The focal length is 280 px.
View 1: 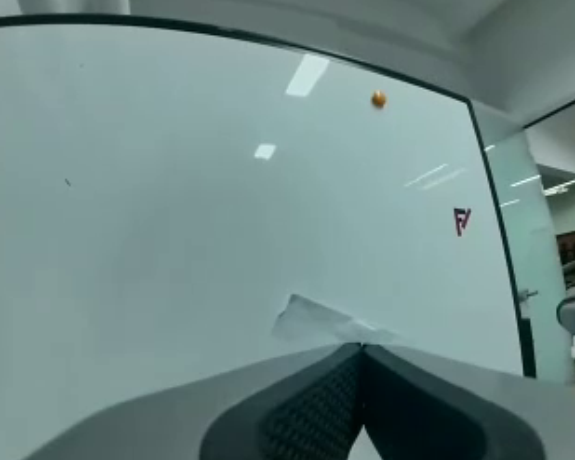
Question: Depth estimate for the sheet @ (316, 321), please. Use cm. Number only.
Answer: 36.4

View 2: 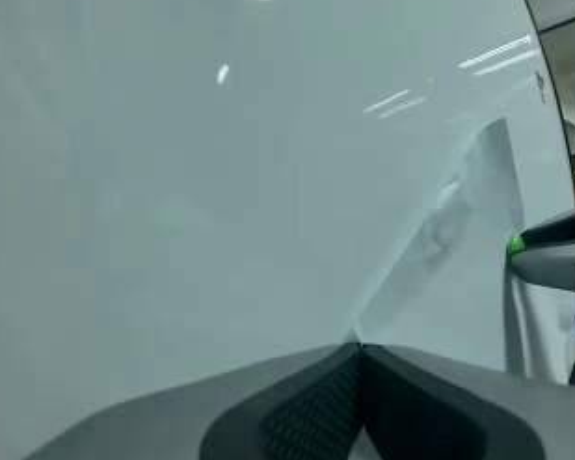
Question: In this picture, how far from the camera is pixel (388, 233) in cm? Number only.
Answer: 12.4

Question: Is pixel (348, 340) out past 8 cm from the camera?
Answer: Yes.

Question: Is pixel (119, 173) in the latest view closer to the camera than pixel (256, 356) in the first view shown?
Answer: Yes.

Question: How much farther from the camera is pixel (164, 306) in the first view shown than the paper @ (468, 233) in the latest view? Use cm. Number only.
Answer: 16.0

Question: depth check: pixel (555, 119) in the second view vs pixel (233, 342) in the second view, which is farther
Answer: pixel (555, 119) in the second view

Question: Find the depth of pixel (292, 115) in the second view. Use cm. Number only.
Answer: 10.3

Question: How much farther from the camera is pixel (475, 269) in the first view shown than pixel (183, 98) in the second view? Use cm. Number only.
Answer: 38.5

